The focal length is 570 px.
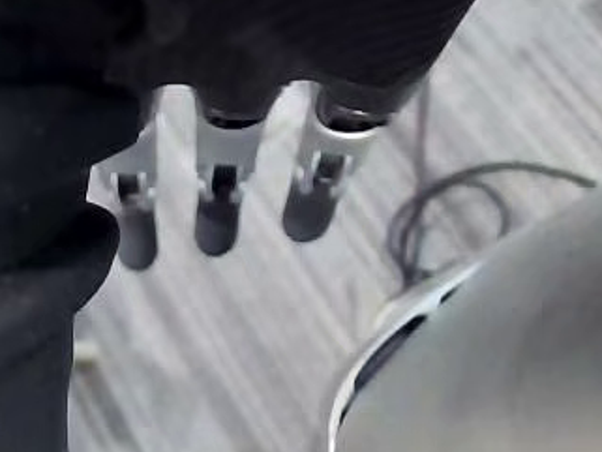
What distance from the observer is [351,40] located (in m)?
0.089

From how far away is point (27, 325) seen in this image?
53 mm

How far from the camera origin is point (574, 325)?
0.442 feet

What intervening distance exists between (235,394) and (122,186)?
20.00 inches

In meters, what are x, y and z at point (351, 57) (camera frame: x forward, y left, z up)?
(0.094, -0.007, 0.025)

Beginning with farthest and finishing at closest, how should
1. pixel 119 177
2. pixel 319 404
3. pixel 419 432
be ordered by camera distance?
1. pixel 319 404
2. pixel 419 432
3. pixel 119 177

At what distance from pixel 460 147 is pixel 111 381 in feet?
1.497

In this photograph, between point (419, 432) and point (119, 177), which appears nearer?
point (119, 177)

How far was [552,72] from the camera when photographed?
0.599m

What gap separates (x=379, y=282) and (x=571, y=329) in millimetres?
462

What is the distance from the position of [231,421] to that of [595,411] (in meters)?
0.525

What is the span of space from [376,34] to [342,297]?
521 mm

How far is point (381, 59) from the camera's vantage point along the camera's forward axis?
0.320 feet

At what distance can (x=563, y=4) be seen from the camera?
0.608 metres

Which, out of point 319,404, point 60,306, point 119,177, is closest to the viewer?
point 60,306

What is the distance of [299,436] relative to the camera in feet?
1.911

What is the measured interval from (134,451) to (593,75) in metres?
0.598

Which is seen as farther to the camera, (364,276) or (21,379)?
(364,276)

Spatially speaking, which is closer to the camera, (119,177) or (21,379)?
(21,379)

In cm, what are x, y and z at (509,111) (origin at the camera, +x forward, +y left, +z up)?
(59.9, -19.1, 10.4)

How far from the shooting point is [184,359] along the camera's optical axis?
2.050 feet

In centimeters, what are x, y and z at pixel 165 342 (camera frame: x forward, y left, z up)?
(63.3, 15.5, -13.4)

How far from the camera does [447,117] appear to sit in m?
0.610
